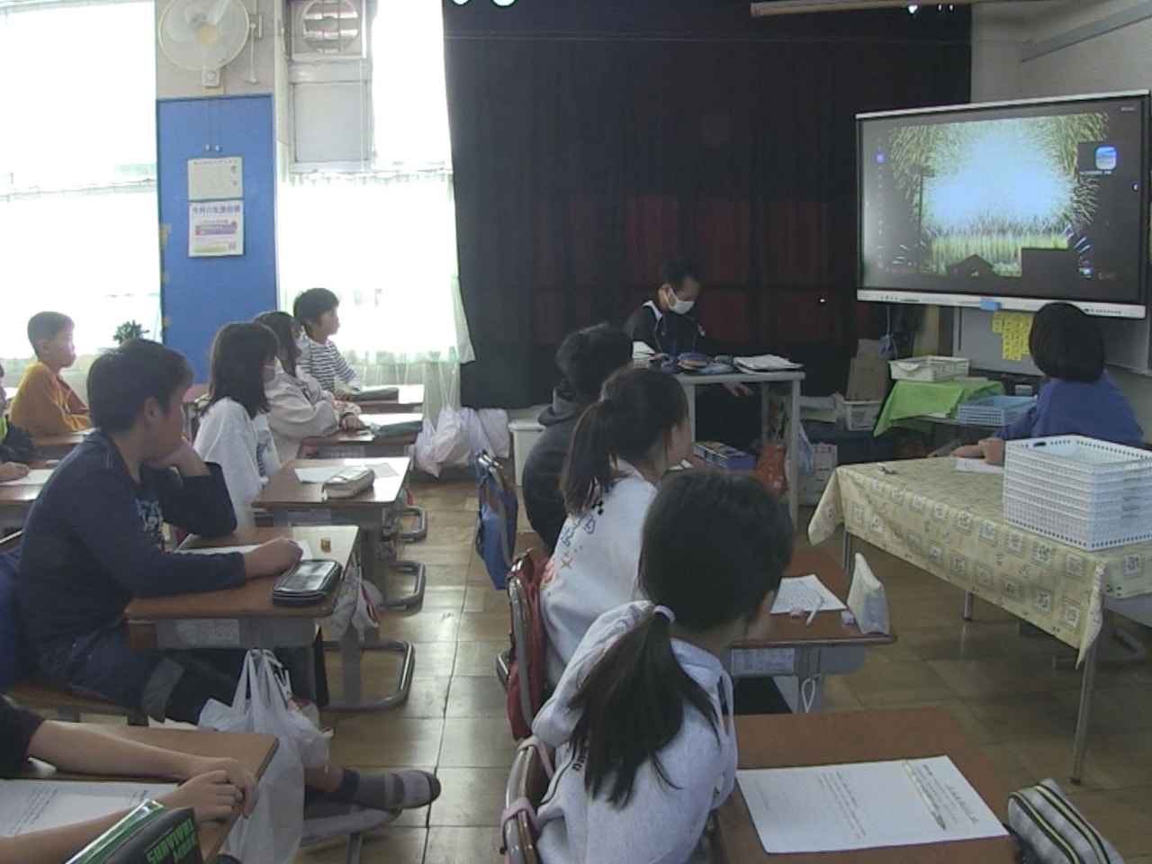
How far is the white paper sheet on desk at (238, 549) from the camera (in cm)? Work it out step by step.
Opposite edges: (178, 549), (313, 549)
Physical span ≈ 30.3 cm
Span in pixels = 313 - 178 = 135 px
Focal length ≈ 1100 px
Distance = focal length × physical span / span in pixels = 1100 × 30.3 / 135 = 246.9 cm
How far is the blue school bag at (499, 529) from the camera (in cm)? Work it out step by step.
Opposite edges: (495, 459), (495, 589)
Physical span ≈ 36.3 cm
Span in pixels = 589 - 459 = 130 px
Distance = focal length × physical span / span in pixels = 1100 × 36.3 / 130 = 307.2 cm
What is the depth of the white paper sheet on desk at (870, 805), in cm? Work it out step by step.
Opposite edges: (749, 815), (983, 800)
Physical span ≈ 30.2 cm
Span in pixels = √((983 - 749)² + (815 - 800)²) = 234 px
Distance = focal length × physical span / span in pixels = 1100 × 30.2 / 234 = 142.0 cm
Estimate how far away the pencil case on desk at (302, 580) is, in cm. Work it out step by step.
Opposite edges: (275, 583), (338, 583)
Physical span ≈ 12.7 cm
Span in pixels = 338 - 275 = 63 px
Distance = focal length × physical span / span in pixels = 1100 × 12.7 / 63 = 221.7 cm
